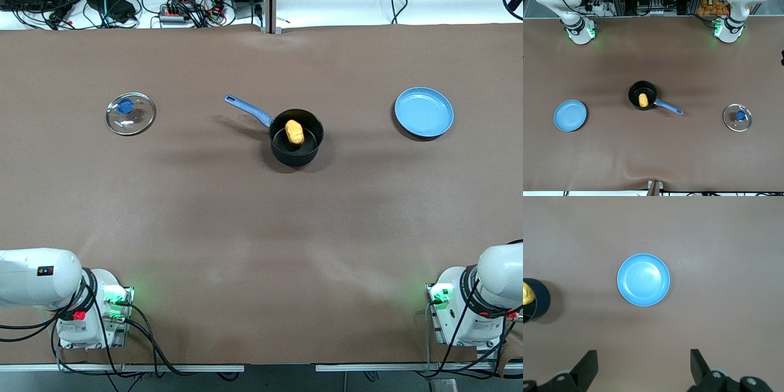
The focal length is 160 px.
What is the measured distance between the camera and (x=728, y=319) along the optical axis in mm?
635

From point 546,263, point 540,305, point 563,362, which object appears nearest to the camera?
point 540,305

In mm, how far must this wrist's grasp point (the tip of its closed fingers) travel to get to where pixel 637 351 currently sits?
524

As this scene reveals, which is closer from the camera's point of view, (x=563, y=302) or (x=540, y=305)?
(x=540, y=305)

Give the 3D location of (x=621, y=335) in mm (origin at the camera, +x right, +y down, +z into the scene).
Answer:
(-135, 168, 645)

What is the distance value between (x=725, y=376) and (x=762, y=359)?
722 mm

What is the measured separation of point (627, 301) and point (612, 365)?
0.28 metres

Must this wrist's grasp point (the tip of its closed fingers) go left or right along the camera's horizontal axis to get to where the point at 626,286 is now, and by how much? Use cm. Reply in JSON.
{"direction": "left", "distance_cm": 9.7}

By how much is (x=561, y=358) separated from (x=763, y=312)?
2.797 ft

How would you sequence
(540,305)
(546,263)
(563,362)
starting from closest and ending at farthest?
1. (540,305)
2. (546,263)
3. (563,362)

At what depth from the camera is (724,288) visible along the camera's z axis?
24.39 inches

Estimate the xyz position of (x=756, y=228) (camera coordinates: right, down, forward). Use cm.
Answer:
(38.5, -24.8, 59.0)

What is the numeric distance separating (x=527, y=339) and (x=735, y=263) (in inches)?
35.21

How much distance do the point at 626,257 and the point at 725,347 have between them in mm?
539

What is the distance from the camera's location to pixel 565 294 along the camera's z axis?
62.3 cm

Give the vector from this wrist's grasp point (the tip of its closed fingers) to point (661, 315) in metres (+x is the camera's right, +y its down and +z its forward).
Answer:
(0.039, 0.025, 0.470)

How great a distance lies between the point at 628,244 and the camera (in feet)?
1.96

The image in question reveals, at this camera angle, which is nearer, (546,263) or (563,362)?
(546,263)

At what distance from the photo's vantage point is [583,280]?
0.62 meters

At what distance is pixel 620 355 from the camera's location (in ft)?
2.15

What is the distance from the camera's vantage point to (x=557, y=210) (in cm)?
58.2

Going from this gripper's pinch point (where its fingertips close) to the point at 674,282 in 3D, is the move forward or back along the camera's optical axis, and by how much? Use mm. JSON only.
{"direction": "forward", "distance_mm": 453}

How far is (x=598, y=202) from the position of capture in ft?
1.90

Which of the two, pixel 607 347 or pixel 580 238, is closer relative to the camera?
pixel 580 238

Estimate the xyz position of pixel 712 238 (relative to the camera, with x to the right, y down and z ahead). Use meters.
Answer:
(0.218, -0.214, 0.595)

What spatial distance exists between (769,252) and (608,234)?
62.3 centimetres
